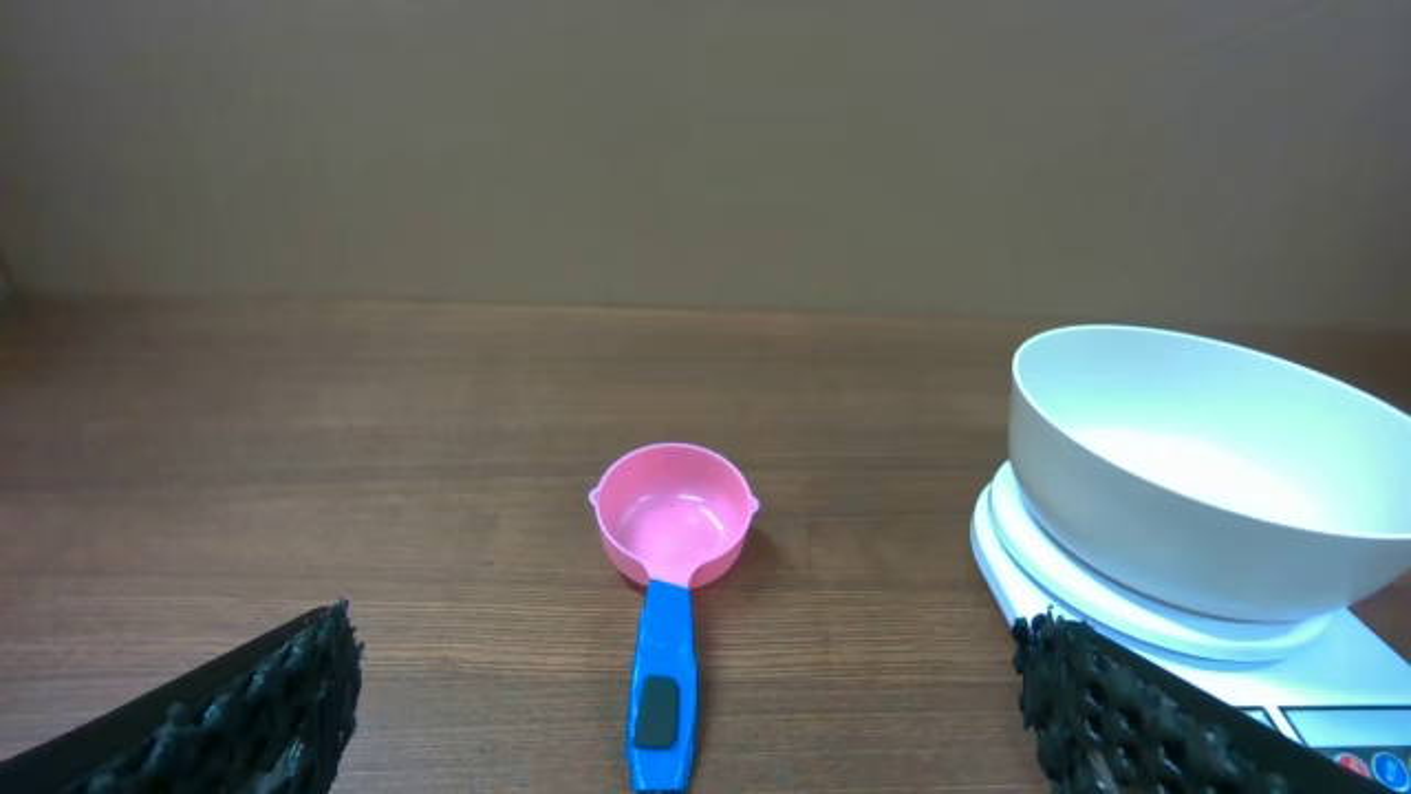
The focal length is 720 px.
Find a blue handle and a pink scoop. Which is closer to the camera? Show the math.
Blue handle: pixel (664, 669), depth ≈ 27.3 cm
Pink scoop: pixel (673, 499), depth ≈ 36.9 cm
Compare the depths: 27.3 < 36.9
Closer: blue handle
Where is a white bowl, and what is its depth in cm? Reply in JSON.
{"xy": [1213, 464], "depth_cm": 35.7}
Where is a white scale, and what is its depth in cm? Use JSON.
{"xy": [1310, 673], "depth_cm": 28.2}
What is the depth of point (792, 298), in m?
0.62
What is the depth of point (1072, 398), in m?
0.37
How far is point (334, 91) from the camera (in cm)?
52.8
